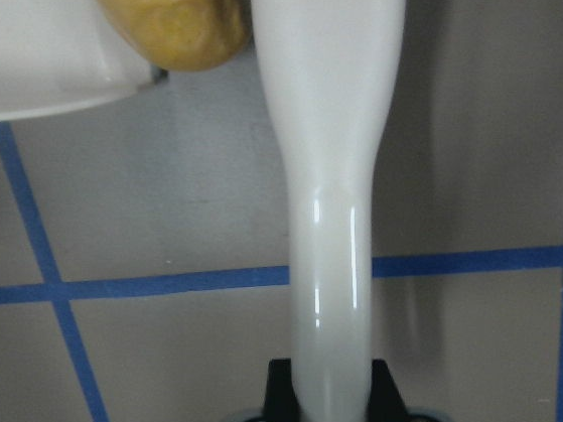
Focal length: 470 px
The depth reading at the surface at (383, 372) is 14.4 centimeters.
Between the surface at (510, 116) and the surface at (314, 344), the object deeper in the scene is the surface at (510, 116).
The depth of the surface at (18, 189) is 21.9 centimeters.
